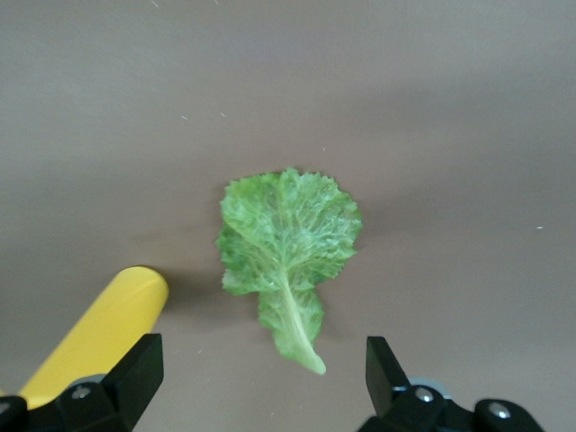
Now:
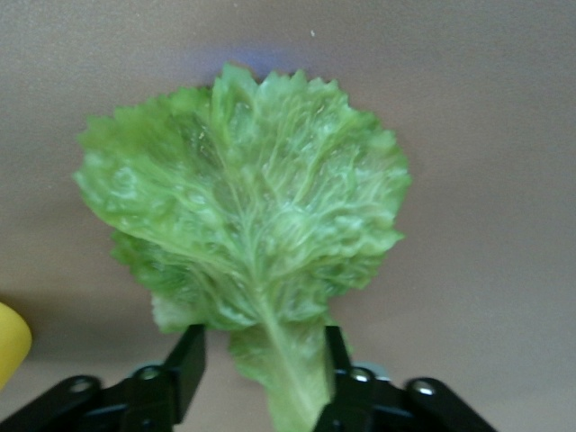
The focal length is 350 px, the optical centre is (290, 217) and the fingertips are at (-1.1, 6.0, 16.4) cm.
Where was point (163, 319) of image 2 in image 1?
[226, 286]
